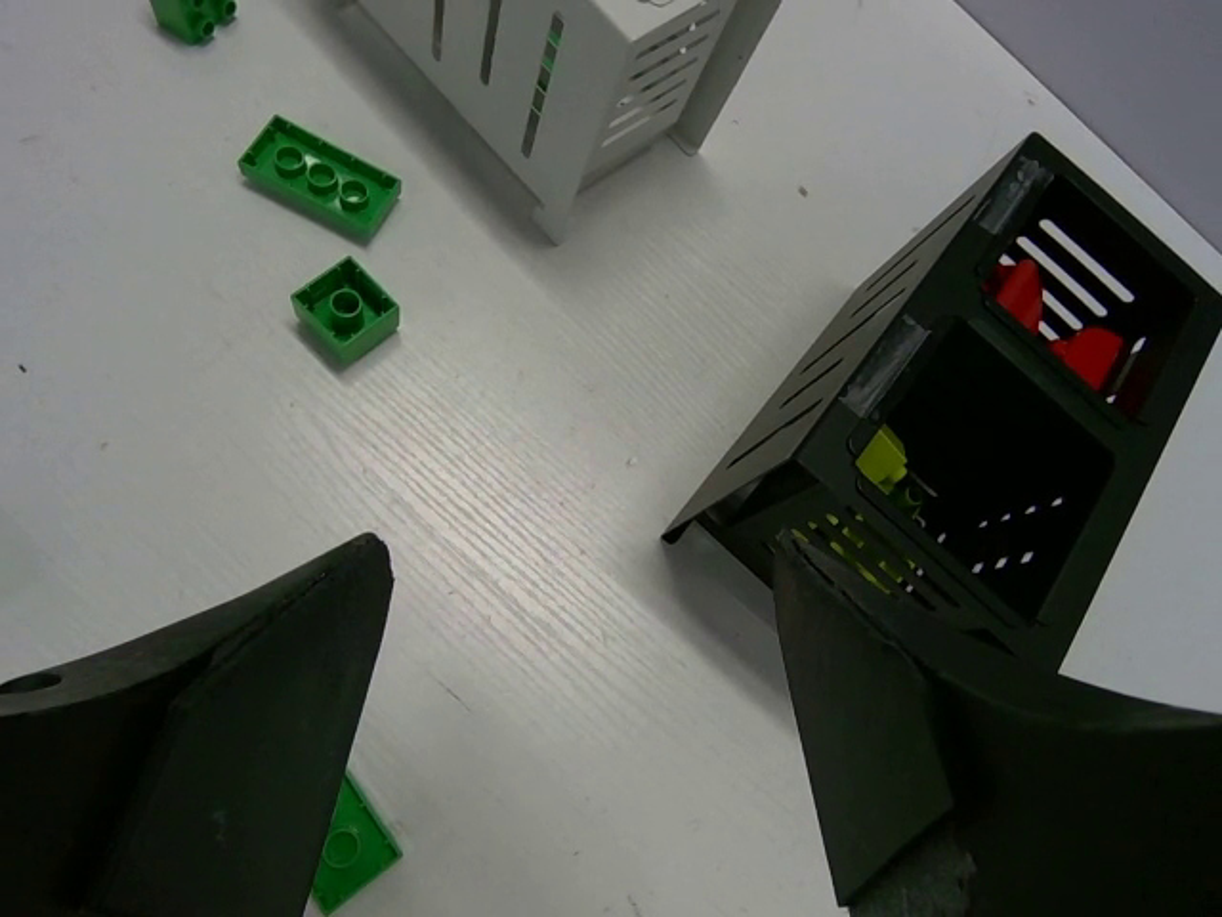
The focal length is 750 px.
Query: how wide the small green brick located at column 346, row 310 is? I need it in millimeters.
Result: About 35 mm.
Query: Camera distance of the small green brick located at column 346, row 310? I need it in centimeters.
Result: About 32.7 cm.
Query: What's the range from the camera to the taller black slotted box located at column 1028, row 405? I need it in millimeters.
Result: About 265 mm.
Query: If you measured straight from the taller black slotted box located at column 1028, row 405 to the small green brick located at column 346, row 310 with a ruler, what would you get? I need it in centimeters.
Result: About 27.6 cm.
